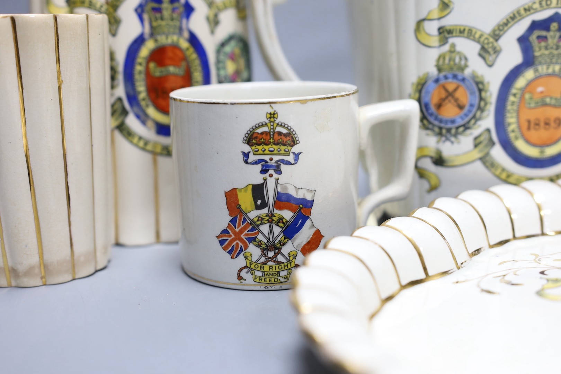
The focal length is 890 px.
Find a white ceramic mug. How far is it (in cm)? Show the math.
Position in the image: (276, 174)
Edge pixels: (182, 226), (413, 100)
Size in pixels = sqrt((413 - 182)**2 + (226 - 100)**2) = 263 px
True size ~ 10.8 cm
Distance = focal length * true size / size in pixels = 890 * 10.8 / 263 = 36.5 cm
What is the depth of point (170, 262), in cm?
41.2
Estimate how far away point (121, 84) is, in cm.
41.3
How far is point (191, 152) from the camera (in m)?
0.369
